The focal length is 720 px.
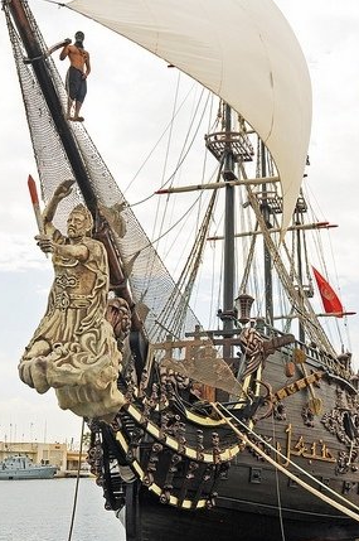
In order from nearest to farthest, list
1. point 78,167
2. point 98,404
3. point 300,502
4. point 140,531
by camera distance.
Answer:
point 98,404 → point 78,167 → point 140,531 → point 300,502

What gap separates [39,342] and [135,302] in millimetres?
2062

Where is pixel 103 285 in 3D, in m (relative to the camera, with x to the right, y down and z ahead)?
(-0.86, 0.17, 8.23)

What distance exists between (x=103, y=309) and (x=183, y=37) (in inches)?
199

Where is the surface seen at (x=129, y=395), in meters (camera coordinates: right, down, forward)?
(-0.69, 1.72, 9.88)

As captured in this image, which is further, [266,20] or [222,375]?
[266,20]

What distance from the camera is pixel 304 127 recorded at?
14.6m

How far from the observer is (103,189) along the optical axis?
9.37 metres

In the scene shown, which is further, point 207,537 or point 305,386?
point 305,386

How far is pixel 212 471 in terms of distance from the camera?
38.1 ft

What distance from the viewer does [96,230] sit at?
9.04 meters

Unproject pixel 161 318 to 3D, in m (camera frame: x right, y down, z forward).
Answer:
(-0.26, 0.71, 10.70)

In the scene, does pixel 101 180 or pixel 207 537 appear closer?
pixel 101 180

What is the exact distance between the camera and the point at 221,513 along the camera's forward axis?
475 inches

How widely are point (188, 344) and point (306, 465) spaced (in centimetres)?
547

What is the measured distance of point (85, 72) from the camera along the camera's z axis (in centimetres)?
896

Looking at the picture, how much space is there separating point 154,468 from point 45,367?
3906 mm

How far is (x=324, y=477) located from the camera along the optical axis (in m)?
15.7

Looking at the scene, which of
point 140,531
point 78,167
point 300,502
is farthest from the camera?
point 300,502

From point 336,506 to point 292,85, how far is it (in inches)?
407

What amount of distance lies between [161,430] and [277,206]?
19.8 metres

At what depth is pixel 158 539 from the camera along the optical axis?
436 inches

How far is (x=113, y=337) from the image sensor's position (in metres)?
8.21
